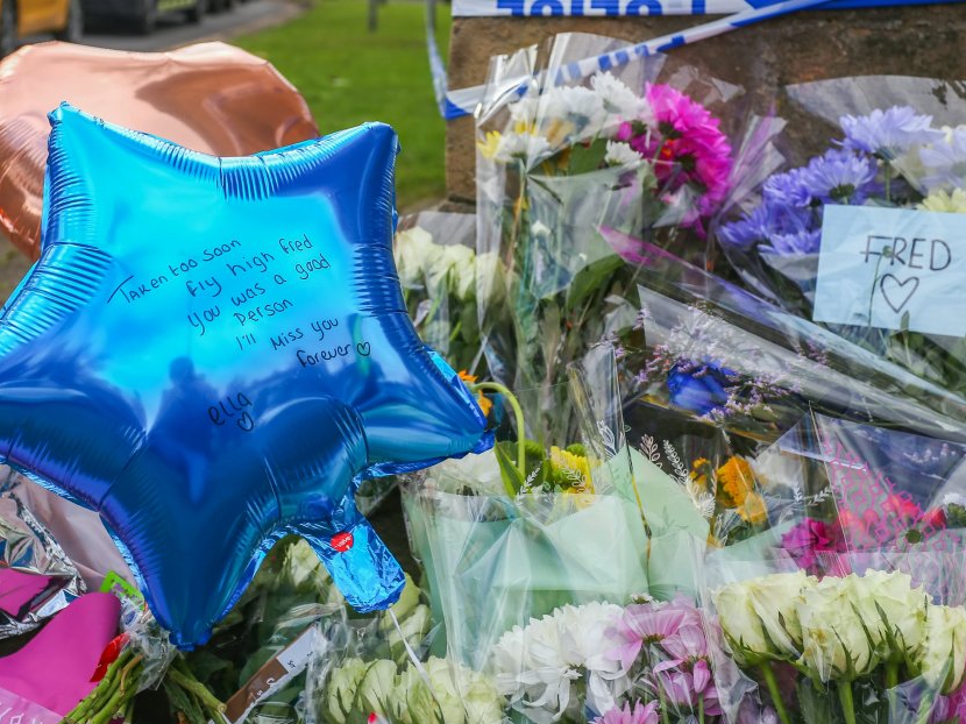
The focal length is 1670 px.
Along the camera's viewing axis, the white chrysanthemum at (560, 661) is 1.3 meters out.
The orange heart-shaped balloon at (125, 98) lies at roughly 1.8 meters from the camera.
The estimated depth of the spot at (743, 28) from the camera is 2.1 meters.
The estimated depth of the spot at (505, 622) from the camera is 1.4 meters.
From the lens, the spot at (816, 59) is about 2.1 meters away.
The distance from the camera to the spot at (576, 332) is 1.8 meters.
